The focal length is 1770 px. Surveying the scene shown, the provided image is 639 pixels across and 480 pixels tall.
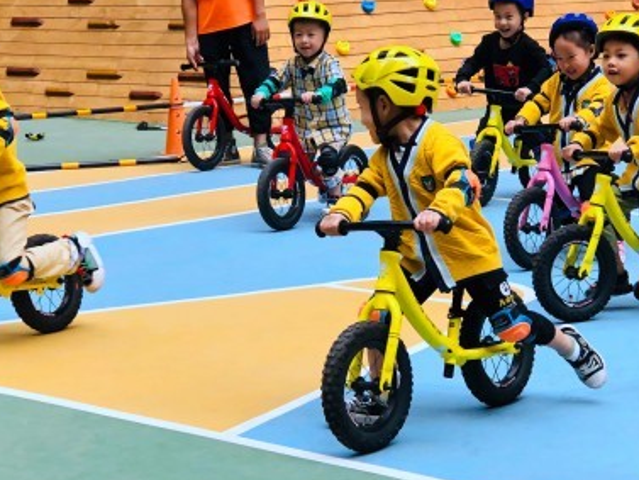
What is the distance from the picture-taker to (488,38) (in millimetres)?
12573

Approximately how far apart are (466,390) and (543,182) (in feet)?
9.06

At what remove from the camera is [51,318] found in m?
9.21

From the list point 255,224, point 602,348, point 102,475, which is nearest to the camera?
point 102,475

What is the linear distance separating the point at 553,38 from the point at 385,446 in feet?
14.8

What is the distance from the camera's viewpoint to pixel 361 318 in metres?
6.89

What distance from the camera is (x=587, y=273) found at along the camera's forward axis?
9.16m

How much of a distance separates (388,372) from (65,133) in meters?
12.2

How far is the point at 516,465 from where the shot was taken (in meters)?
6.59

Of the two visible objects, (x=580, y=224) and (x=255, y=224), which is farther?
(x=255, y=224)

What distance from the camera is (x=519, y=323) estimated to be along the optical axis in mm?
7325

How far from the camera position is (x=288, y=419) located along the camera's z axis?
734 centimetres

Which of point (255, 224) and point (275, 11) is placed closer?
point (255, 224)

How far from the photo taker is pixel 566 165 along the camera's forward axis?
10.8m

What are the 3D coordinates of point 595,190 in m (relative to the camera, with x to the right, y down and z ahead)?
(1.46, -0.26, 9.31)

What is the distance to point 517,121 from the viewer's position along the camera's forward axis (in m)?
10.6

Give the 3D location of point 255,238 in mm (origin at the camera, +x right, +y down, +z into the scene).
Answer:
(-437, -12, 12050)

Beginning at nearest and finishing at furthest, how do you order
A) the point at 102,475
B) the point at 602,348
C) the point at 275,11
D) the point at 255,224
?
the point at 102,475 → the point at 602,348 → the point at 255,224 → the point at 275,11

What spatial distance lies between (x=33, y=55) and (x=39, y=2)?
2.29 ft

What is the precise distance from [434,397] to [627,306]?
2.24m

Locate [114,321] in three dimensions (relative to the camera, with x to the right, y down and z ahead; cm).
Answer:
(-108, 43, 942)

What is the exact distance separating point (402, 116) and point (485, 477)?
1.63 metres
